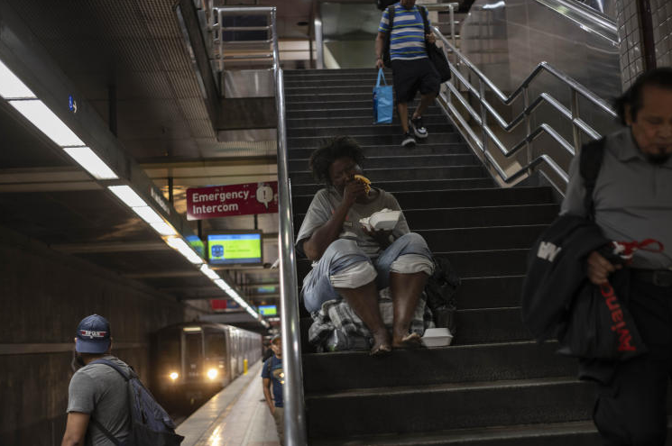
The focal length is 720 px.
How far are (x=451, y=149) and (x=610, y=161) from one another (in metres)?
4.94

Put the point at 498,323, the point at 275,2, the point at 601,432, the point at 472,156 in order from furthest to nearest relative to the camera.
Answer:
the point at 275,2 → the point at 472,156 → the point at 498,323 → the point at 601,432

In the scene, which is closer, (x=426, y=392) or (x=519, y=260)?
(x=426, y=392)

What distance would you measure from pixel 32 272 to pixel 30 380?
1737 millimetres

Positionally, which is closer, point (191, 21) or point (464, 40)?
point (191, 21)

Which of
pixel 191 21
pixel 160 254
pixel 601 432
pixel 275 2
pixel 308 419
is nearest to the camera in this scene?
pixel 601 432

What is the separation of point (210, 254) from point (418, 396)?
431 inches

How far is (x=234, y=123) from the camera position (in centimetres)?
1120

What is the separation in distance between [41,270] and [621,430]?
1169cm

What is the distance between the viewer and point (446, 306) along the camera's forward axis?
383 centimetres

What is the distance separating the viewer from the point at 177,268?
17.1 m

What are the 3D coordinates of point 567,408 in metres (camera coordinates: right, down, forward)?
(1.06, 0.85, 3.29)

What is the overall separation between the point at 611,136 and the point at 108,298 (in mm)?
15501

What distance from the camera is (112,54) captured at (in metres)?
7.84

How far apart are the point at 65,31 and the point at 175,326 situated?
51.6 ft

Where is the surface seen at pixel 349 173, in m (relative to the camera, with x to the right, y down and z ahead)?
(0.08, -0.28, 4.01)

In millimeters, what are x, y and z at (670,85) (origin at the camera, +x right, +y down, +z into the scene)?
(973, -401, 2073)

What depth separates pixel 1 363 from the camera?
10595mm

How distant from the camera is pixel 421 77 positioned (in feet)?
23.0

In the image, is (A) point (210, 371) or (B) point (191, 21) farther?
(A) point (210, 371)

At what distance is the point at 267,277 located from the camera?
28535mm

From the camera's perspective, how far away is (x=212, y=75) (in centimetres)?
1068

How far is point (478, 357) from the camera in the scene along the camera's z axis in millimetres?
3588
